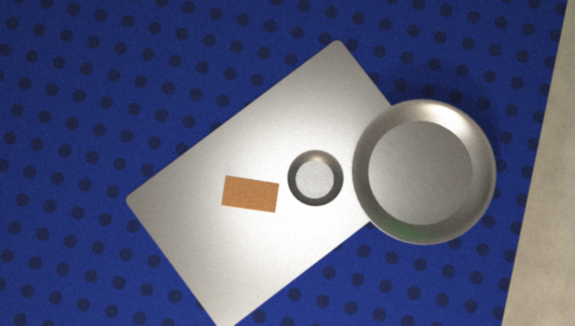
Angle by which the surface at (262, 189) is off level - 0 degrees
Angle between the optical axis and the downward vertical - 5 degrees
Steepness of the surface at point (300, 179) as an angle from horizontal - 0 degrees
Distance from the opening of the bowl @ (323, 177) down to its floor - 29mm
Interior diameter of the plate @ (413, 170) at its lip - 232mm
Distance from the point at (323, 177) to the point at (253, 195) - 120mm
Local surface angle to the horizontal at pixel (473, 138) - 34 degrees
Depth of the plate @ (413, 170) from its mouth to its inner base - 24mm
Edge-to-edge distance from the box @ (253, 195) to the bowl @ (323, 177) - 13mm
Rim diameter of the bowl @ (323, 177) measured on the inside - 90mm
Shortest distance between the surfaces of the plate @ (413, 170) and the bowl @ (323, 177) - 11mm
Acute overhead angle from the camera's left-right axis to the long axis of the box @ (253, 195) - 8 degrees
